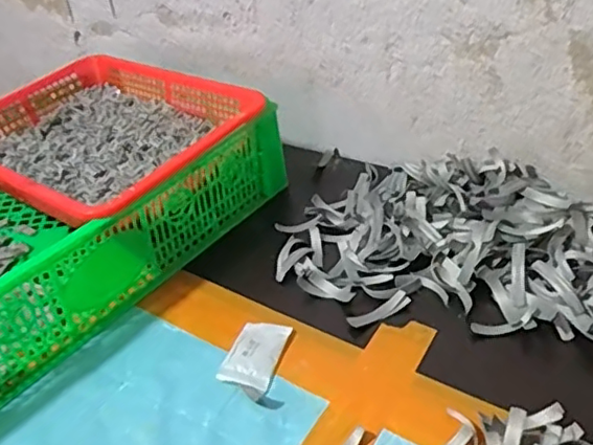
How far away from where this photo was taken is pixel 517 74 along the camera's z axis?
573mm

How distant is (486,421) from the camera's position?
0.42 meters

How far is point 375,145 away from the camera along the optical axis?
70.8 cm

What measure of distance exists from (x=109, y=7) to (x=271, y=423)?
0.63 m

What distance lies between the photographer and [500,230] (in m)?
0.54

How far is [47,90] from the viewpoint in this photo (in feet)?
2.39

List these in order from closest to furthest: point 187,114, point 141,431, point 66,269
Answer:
point 141,431 → point 66,269 → point 187,114

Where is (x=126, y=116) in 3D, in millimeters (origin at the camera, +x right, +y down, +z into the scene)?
(-195, -121, 702)

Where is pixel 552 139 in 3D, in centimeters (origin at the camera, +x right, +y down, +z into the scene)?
(24.1, -7.8, 58.9)

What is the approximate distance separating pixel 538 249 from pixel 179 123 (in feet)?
1.26

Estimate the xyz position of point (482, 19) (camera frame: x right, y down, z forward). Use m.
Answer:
(0.168, -0.184, 0.561)

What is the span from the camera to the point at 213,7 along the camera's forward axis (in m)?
0.73

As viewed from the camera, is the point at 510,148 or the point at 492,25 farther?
the point at 510,148

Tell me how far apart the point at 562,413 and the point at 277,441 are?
18.8cm

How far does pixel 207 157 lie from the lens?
1.877 feet

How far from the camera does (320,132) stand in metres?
0.74

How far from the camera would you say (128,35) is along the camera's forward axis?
0.84 m

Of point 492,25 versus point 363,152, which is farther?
point 363,152

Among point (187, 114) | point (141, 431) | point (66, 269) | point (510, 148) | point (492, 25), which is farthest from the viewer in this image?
point (187, 114)

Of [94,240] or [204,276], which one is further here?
[204,276]

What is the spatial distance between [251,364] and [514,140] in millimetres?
336

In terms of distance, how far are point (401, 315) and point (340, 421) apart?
0.11m

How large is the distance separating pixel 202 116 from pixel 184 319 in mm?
246
